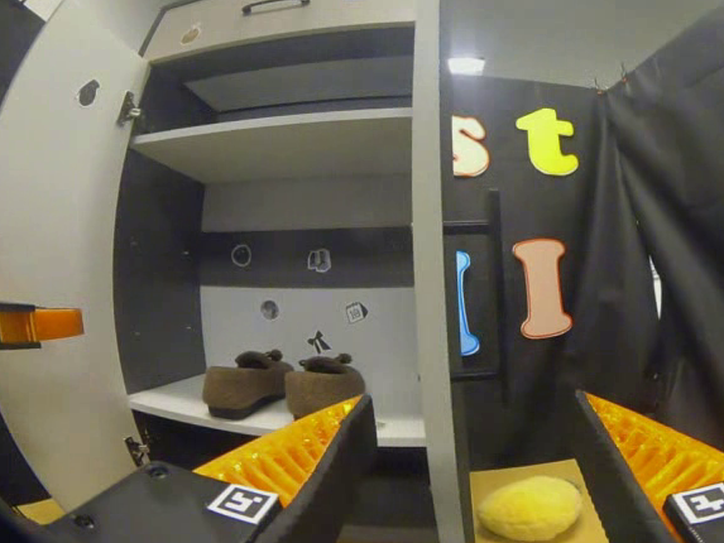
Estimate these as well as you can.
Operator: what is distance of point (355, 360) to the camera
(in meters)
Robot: Somewhere near 0.760 m.
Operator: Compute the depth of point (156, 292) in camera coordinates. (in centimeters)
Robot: 67.8 cm.
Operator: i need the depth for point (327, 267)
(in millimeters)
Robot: Looks like 778 mm.
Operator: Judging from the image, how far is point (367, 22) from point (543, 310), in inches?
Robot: Close to 40.5 in.
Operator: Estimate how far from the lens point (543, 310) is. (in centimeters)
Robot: The depth is 114.6 cm.
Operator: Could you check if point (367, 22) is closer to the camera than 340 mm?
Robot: no
